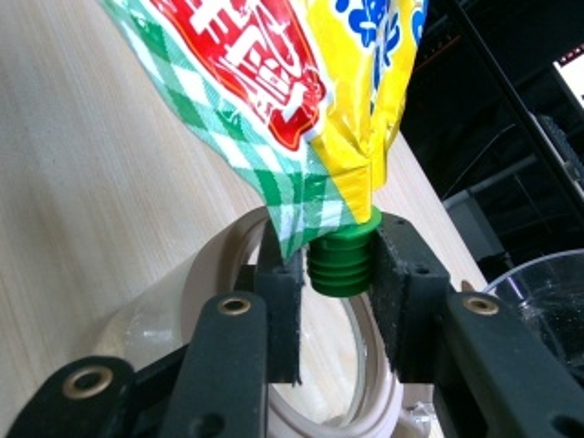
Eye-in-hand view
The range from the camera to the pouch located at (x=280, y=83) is 0.07 m.
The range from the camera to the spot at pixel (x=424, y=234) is 0.46 m.
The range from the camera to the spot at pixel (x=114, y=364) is 0.06 m.
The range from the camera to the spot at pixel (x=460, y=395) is 0.07 m.
